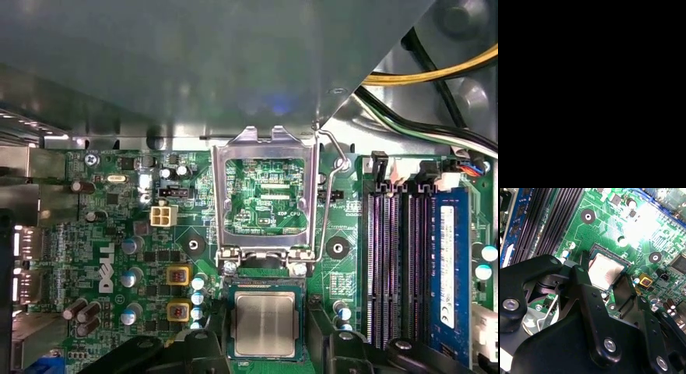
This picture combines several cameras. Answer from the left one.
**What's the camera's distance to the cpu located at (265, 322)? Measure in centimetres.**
15.2

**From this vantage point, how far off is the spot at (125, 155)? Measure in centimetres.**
16.4

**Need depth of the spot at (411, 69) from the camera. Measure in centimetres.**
17.1

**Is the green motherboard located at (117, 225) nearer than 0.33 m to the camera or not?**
yes

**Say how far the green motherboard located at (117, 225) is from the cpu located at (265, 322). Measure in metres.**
0.092

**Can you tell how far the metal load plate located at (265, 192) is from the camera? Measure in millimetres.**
161

